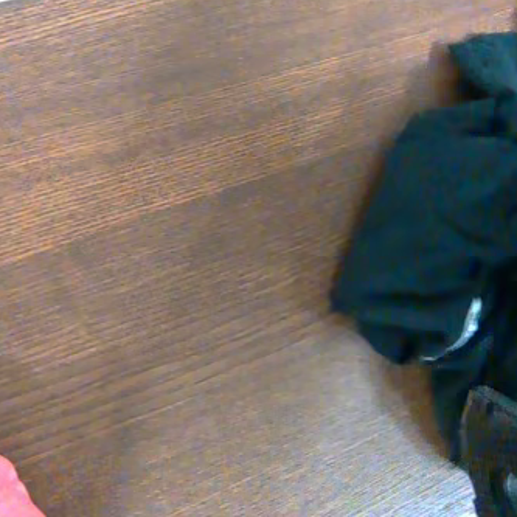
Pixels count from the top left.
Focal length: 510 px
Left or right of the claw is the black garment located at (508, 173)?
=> right
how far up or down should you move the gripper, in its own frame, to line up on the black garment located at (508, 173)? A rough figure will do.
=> 2 cm down
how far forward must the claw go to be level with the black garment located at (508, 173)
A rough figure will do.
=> 20 cm
